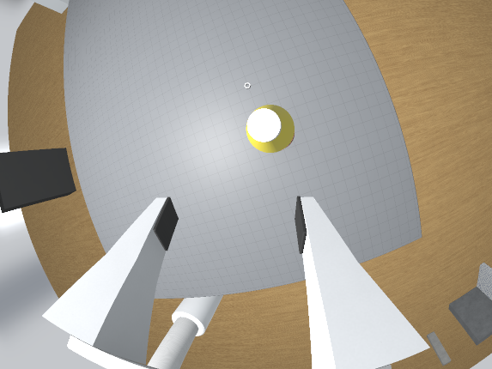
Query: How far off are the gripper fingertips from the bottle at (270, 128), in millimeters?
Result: About 101 mm.
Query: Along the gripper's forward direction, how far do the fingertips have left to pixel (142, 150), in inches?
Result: About 10.4 in.
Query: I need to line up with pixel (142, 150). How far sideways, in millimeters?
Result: Left 229 mm.
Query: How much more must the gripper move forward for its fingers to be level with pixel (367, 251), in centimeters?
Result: About 12.2 cm.
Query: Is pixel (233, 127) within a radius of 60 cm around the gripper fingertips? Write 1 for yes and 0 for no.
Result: 1
